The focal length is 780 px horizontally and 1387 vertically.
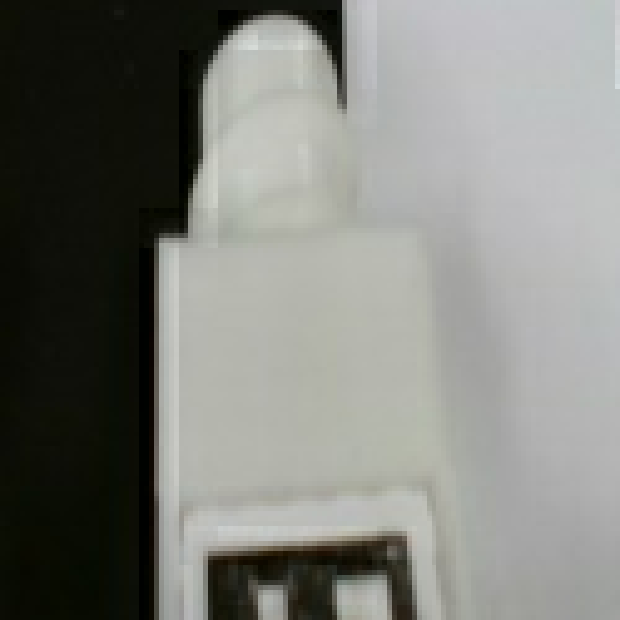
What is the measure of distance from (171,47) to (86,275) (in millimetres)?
32

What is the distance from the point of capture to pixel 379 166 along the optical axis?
0.133 m

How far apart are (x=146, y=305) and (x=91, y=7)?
4.1 cm

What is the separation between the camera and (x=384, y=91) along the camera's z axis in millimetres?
139

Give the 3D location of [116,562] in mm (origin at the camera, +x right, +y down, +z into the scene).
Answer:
(-27, 20, 106)

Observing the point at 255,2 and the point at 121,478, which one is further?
the point at 255,2

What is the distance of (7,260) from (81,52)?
0.093 ft

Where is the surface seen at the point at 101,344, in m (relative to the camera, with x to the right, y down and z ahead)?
(-0.032, 0.003, 0.118)

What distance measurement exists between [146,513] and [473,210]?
60 millimetres

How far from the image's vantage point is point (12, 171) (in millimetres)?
130

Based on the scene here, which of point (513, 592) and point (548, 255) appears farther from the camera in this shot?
point (548, 255)

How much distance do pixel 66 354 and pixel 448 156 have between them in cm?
6.6

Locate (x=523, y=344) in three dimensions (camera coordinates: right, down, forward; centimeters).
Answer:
(3.3, 0.3, 12.2)

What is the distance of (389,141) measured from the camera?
0.444ft

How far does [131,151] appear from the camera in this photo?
13.2cm

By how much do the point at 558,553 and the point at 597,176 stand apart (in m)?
0.042

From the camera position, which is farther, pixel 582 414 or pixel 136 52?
pixel 136 52

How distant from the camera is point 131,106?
0.446ft

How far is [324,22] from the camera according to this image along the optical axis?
0.477ft

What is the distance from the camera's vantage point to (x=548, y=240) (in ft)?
0.425

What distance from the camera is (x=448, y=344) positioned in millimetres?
121
